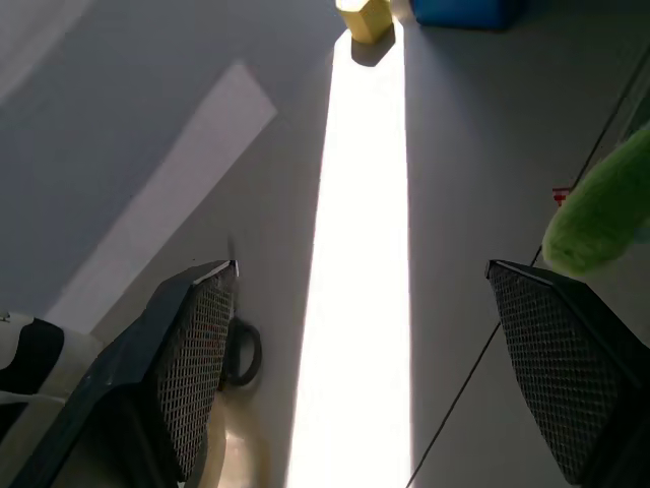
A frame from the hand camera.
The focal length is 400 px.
What's the straight distance from point [202, 164] over to the lime fuzzy green plush keychain at [598, 215]?

about 561mm

which one closer to camera, point [454, 399] or the lime fuzzy green plush keychain at [598, 215]?

the lime fuzzy green plush keychain at [598, 215]

distance camera point [372, 200]

about 360mm

Please tell me the depth of point [469, 119] as seen from the camera.

about 351mm

What's the range from the camera to point [407, 337]?

about 267mm

Let me know whether point [202, 164] is farther from the camera than 400mm.

yes

What is the depth value of point [342, 266]?

about 333mm

Can you tell how far point [604, 369] is from the camera?

about 62mm

